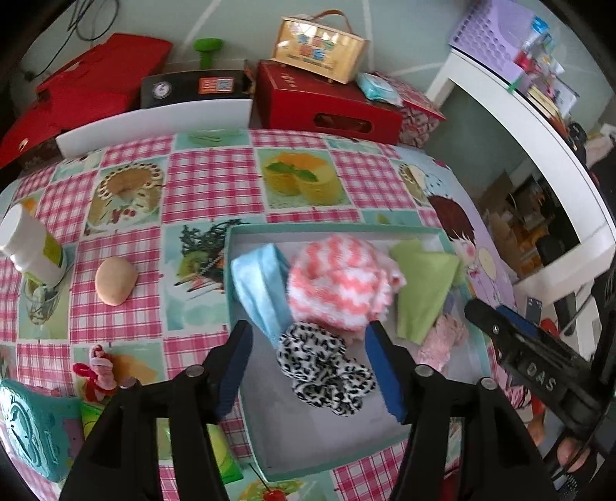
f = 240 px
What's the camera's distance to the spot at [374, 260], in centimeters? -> about 18.4 centimeters
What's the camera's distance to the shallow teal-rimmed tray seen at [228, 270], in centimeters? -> about 19.7 centimeters
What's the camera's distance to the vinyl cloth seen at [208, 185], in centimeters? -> about 26.5 centimeters
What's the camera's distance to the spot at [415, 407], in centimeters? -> about 6.2 centimeters
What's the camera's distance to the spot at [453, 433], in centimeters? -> about 20.0 centimeters
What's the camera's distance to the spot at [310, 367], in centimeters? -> about 16.5 centimeters
